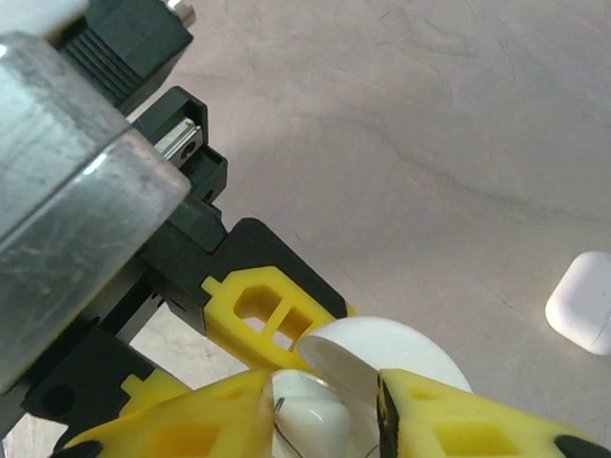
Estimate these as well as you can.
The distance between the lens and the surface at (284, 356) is 4.2 in.
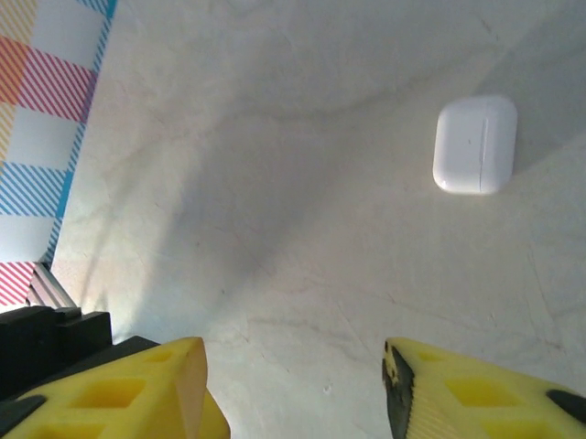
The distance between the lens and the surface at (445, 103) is 9.6 in.
